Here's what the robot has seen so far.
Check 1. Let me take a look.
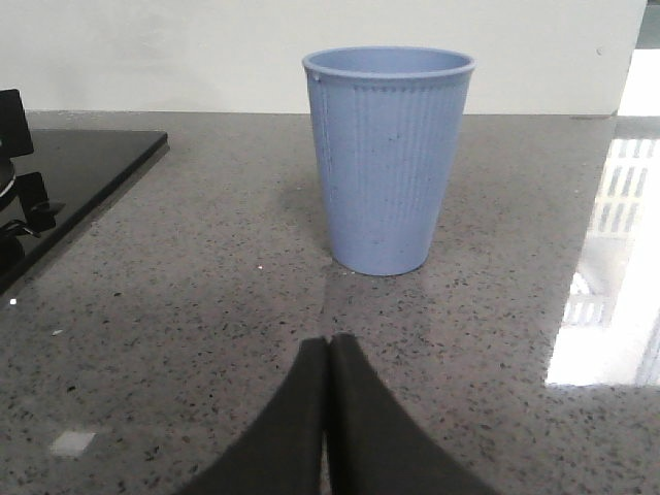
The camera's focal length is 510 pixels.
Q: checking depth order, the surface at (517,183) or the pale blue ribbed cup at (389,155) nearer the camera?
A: the pale blue ribbed cup at (389,155)
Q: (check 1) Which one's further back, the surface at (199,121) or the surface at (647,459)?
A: the surface at (199,121)
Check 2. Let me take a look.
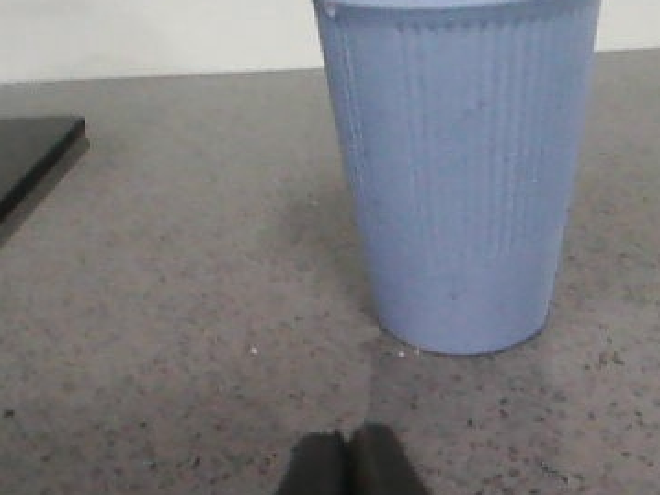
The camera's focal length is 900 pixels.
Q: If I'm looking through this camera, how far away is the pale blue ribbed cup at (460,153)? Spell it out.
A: twenty-three centimetres
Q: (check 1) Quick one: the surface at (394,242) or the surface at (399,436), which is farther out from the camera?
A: the surface at (394,242)
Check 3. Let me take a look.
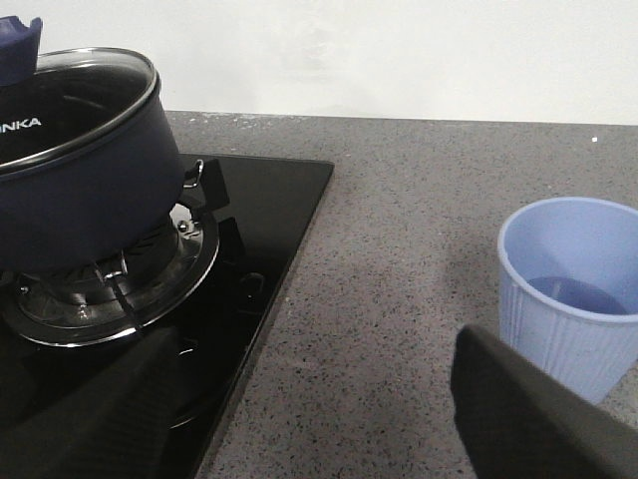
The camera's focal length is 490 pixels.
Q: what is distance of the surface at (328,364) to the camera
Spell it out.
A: thirty-three centimetres
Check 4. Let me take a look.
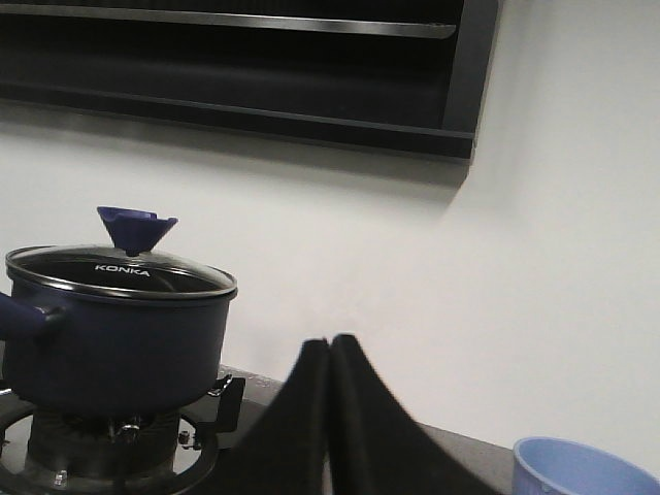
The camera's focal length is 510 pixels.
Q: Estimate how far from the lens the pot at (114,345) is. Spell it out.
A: thirty-four centimetres
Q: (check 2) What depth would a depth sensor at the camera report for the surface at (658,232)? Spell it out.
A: thirty-four centimetres
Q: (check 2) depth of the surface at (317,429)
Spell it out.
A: twenty-five centimetres
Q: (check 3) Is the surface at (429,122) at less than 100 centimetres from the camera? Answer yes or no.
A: yes
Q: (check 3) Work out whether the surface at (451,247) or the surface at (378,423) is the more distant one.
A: the surface at (451,247)
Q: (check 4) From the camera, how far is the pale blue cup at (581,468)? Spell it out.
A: thirty-one centimetres
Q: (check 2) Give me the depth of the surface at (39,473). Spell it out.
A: twenty-four centimetres
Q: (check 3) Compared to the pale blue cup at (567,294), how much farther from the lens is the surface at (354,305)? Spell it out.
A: eight centimetres
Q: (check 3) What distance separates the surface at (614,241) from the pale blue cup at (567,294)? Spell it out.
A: four centimetres
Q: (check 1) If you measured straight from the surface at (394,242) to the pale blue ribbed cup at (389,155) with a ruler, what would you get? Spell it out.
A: five centimetres
